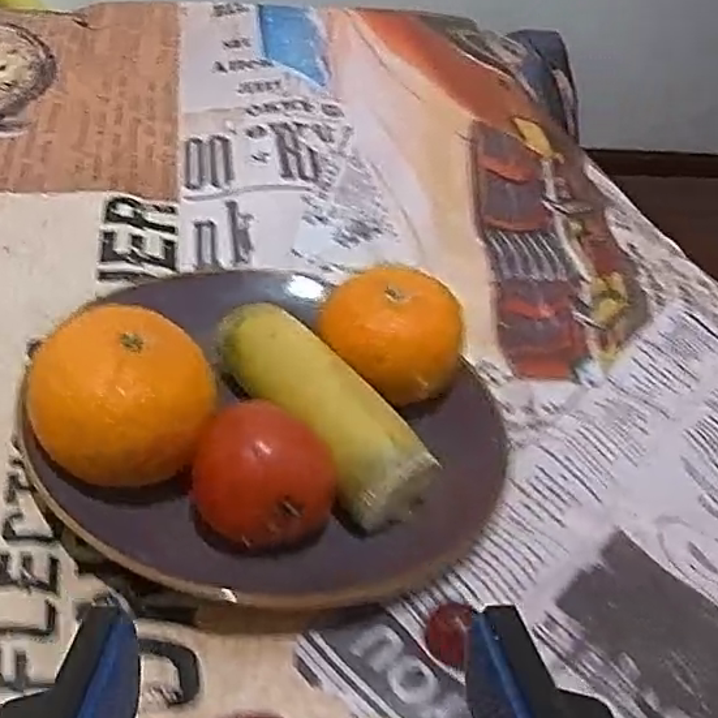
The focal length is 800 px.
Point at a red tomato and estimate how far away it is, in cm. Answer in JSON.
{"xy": [265, 472], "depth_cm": 25.3}
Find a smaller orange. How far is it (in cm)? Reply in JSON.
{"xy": [387, 319], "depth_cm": 32.3}
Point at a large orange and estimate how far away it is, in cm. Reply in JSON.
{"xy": [120, 396], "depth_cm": 25.9}
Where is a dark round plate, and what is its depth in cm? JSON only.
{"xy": [149, 531], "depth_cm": 27.1}
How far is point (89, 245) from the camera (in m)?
0.402
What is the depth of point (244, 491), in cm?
25.2
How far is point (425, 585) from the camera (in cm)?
27.9
